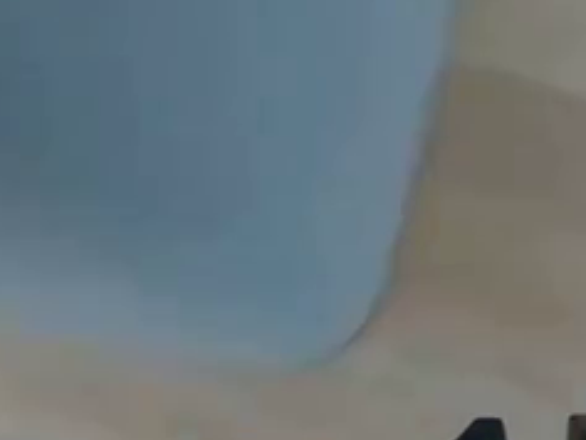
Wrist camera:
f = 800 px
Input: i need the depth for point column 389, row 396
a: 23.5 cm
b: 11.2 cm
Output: a
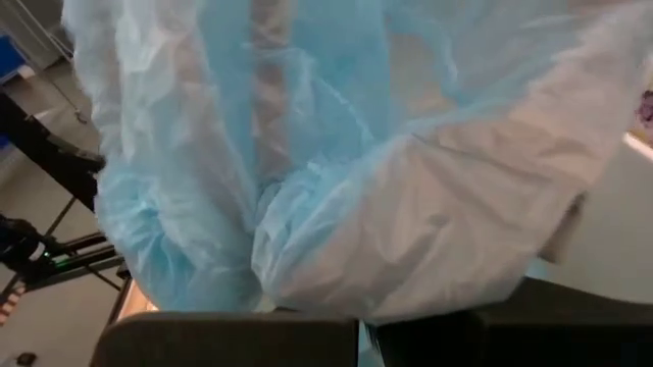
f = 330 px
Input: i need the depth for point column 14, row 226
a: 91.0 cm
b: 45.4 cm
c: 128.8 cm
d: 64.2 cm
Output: d
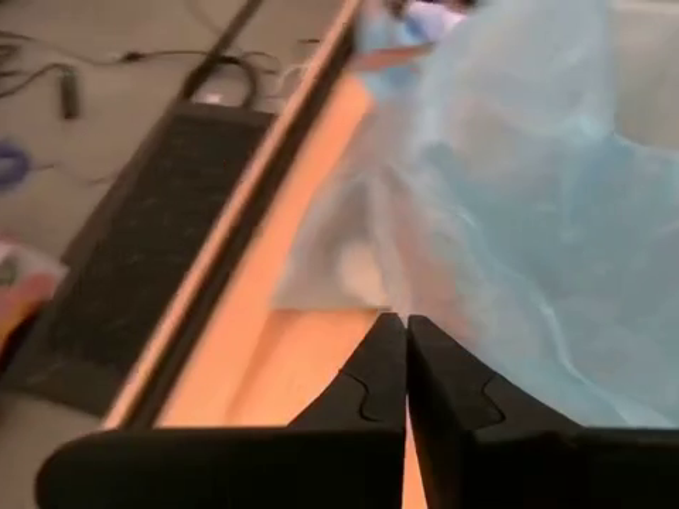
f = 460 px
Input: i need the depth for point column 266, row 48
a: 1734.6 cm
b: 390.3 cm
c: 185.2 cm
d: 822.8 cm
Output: c
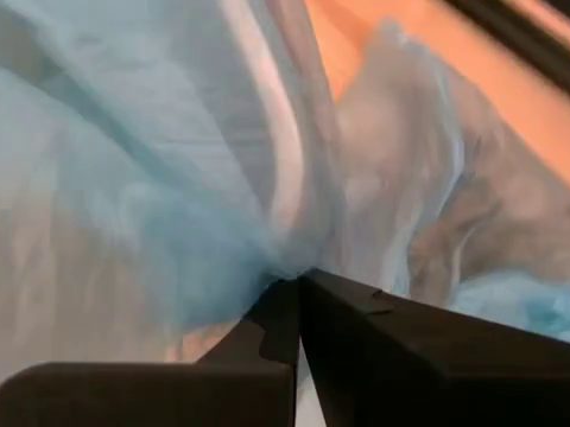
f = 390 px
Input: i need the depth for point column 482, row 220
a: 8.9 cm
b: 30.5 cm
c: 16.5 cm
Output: b
